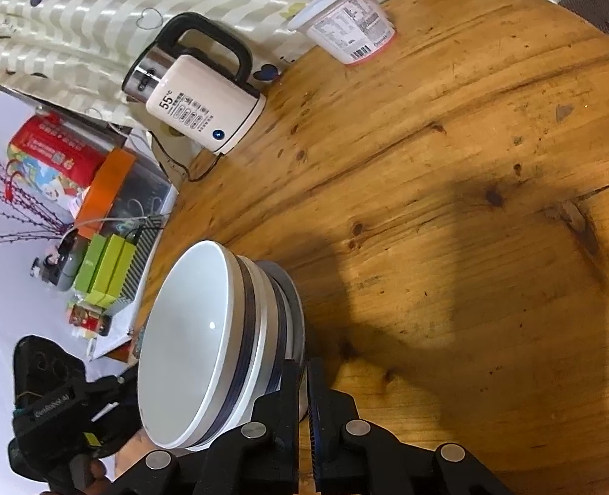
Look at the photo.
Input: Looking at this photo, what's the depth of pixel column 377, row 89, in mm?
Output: 260 mm.
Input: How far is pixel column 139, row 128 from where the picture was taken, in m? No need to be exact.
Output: 0.57 m.
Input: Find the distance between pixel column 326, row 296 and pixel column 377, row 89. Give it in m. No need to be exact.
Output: 0.20 m.
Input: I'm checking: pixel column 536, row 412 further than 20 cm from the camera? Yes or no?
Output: No.
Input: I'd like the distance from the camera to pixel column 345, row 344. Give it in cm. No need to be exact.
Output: 16 cm.
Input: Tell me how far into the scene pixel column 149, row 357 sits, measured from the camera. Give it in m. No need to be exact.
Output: 0.17 m.
